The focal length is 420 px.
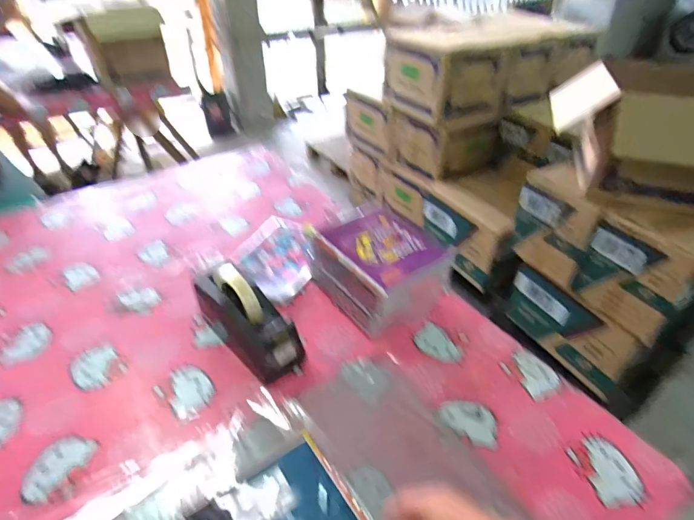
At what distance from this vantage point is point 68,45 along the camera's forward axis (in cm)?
220.5

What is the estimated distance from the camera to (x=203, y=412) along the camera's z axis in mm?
599

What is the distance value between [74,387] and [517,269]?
4.665ft

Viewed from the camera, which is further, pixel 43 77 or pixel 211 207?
pixel 43 77

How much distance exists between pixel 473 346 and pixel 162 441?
0.484 m

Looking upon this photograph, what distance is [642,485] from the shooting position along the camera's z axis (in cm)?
51.3

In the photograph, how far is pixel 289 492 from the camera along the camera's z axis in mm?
460

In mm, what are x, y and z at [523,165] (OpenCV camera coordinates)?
(783, -418, 1877)

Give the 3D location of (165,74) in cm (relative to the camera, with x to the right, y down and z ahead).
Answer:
(-79.5, -81.6, 185.5)

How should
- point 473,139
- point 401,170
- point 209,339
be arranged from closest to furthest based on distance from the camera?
point 209,339 → point 473,139 → point 401,170

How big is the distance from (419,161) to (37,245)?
5.013 ft

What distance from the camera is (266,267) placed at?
2.755ft

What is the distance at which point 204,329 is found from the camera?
723 mm

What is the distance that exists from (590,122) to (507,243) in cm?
48.9

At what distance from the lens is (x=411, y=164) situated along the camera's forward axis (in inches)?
80.04

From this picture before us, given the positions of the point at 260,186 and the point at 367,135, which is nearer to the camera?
the point at 260,186

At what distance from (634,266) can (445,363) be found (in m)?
0.817

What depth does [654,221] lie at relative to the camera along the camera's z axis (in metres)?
1.134

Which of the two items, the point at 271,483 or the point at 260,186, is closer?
the point at 271,483

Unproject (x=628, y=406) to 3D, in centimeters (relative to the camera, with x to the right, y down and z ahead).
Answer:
(90.1, 46.9, 135.6)

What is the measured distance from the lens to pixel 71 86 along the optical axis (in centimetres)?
202.8

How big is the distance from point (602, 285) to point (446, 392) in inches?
35.33

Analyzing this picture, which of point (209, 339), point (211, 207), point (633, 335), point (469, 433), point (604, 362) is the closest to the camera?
point (469, 433)
